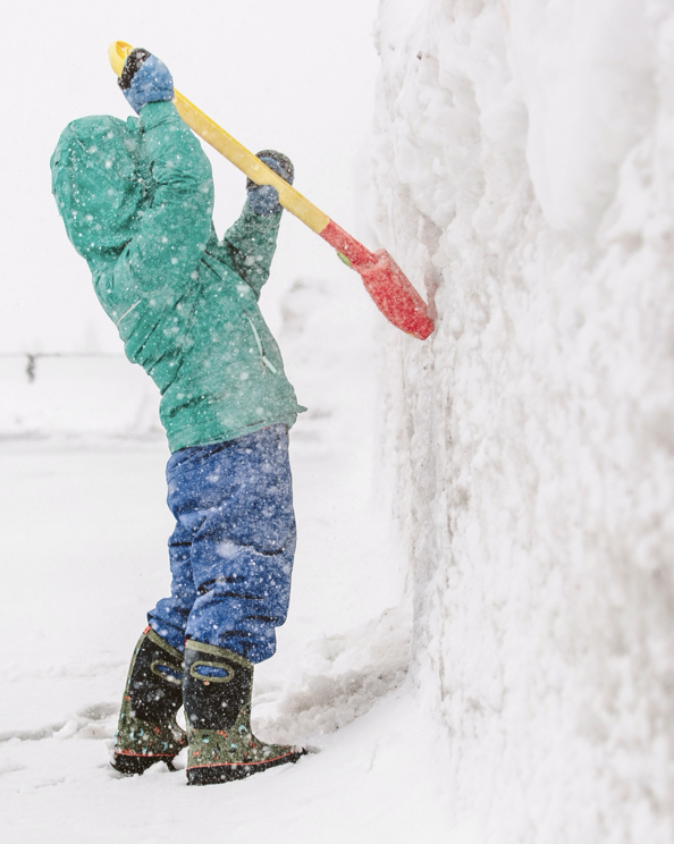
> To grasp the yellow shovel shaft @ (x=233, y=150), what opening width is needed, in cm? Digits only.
3.4
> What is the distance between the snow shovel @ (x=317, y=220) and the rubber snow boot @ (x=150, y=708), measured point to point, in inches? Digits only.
33.5
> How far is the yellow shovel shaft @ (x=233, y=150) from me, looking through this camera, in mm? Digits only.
1717
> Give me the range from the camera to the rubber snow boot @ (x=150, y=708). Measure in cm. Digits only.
168.3
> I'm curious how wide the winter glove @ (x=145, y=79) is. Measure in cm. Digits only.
8.8
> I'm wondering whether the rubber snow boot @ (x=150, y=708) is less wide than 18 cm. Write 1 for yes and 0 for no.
1
